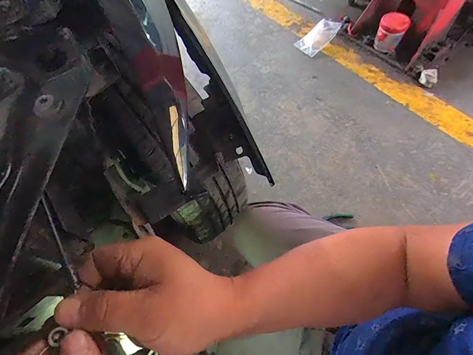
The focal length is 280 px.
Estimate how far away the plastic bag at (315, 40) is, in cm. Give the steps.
Opposite edges: (304, 54), (341, 22)
Real size ≈ 22.7 cm
Size in the image = √((341 − 304)² + (54 − 22)²) = 49 px
Distance from the camera = focal length × real size ÷ size in the image = 280 × 22.7 ÷ 49 = 129.7 cm
